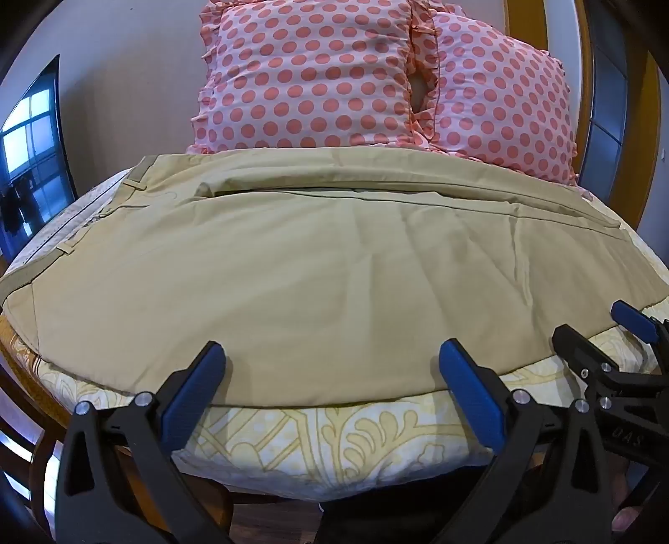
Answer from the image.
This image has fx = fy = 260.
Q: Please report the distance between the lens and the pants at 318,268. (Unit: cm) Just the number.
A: 16.1
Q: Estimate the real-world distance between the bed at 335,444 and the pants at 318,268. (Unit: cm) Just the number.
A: 10.5
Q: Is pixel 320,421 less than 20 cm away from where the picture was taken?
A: yes
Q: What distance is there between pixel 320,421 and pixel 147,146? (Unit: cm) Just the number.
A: 81.3
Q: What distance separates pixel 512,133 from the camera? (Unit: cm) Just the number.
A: 36.5
